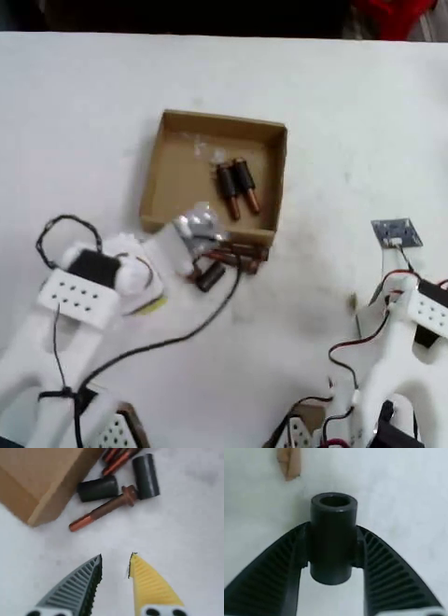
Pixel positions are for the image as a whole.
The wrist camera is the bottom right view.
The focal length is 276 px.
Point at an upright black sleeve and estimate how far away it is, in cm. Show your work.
Location: (333, 534)
Opposite edges: (332, 492), (332, 584)
Size in the image = 584 - 492 = 92 px
True size: about 4.0 cm
Depth = focal length * true size / size in the image = 276 * 4.0 / 92 = 12.0 cm
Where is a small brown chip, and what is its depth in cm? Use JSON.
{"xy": [289, 451], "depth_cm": 10.7}
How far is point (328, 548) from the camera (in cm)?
11.2
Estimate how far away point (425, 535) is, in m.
0.130
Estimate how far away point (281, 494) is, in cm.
11.9
